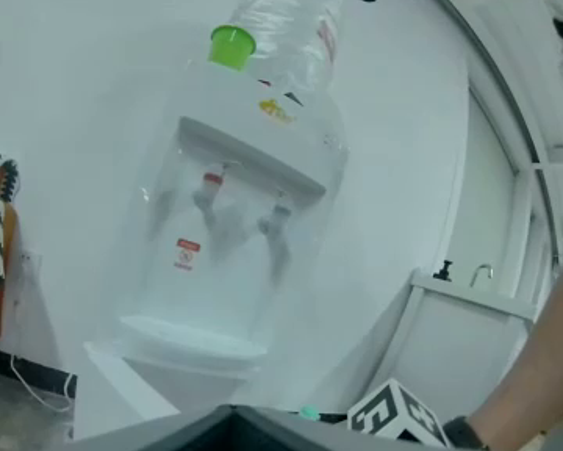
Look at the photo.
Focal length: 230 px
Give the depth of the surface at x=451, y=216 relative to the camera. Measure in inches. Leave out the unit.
45.1
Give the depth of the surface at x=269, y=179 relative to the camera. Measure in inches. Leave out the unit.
15.4
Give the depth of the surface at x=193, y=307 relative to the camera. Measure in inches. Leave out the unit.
12.9
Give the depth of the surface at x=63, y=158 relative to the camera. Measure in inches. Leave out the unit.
18.0
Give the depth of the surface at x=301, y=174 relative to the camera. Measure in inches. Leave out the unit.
15.1
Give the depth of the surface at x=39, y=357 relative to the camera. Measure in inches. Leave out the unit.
14.9
